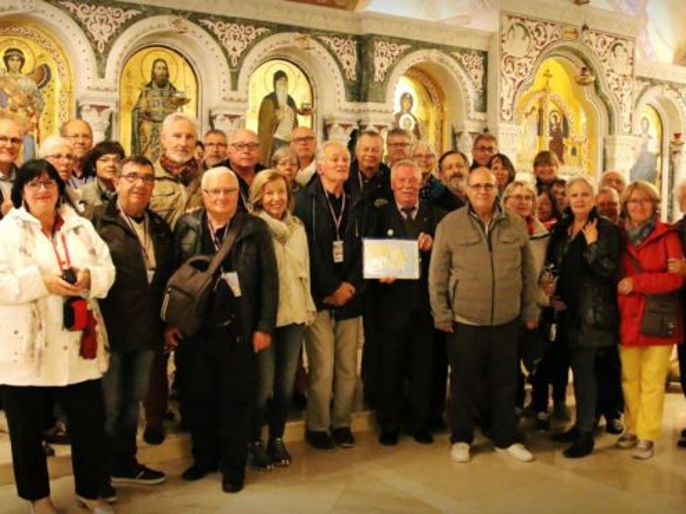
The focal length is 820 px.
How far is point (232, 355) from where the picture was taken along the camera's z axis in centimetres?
421

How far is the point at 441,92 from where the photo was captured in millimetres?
10564

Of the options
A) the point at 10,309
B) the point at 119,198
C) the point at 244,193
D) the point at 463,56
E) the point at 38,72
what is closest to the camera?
the point at 10,309

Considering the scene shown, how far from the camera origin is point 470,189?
4801 millimetres

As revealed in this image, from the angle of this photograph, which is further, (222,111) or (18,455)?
(222,111)

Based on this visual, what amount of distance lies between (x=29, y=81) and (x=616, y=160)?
8.04 metres

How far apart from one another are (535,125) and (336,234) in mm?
7509

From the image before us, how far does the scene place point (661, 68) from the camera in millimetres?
12582

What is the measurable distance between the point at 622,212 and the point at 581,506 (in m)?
1.86

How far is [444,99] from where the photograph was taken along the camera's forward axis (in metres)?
10.6

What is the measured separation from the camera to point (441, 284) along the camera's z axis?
15.9ft

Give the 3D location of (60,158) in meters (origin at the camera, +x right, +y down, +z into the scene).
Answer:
(-1.53, -0.53, 4.42)

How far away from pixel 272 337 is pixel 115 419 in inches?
35.9

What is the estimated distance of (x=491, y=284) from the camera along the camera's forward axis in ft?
15.5

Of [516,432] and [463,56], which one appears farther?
[463,56]

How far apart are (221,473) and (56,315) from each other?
1436mm

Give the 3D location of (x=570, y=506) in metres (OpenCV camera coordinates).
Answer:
(1.17, 1.28, 4.20)

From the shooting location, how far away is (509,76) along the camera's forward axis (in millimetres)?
10455

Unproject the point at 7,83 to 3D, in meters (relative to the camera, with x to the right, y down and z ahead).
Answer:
(-3.17, -1.64, 7.72)

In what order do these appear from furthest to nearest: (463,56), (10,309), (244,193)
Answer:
(463,56)
(244,193)
(10,309)

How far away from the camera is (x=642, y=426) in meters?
4.99

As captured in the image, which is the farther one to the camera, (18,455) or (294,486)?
(294,486)

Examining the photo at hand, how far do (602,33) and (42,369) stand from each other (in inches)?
397
